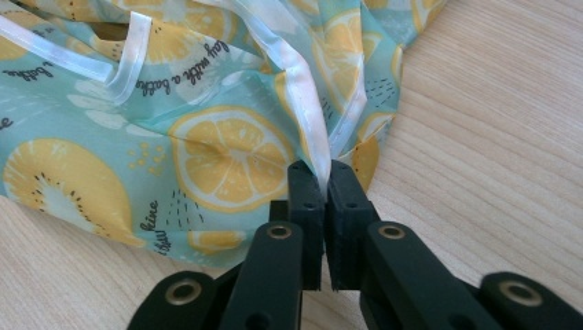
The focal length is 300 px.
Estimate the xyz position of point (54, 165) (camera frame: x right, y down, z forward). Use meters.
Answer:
(-0.079, 0.000, 0.099)

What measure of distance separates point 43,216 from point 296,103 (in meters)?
0.121

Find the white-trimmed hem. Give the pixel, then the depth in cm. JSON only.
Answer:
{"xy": [310, 129], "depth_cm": 9.6}

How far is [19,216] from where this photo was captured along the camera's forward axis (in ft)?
0.423

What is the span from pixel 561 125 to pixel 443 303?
13.7cm

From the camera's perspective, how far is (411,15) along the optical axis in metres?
0.138

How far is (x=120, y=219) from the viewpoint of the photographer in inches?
3.80

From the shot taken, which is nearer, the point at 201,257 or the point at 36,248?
the point at 201,257

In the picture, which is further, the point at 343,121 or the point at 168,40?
the point at 168,40

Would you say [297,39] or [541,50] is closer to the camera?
[297,39]

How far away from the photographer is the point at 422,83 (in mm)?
147

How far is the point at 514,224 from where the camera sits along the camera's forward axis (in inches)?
4.68

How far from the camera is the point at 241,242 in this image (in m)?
0.099

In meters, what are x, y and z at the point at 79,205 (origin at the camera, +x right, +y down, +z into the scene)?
(-0.070, 0.013, 0.097)

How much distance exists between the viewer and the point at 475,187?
126mm

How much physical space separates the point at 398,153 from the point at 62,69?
0.154 meters

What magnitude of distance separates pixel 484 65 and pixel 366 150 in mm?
89

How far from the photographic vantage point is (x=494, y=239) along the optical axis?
11.7 centimetres
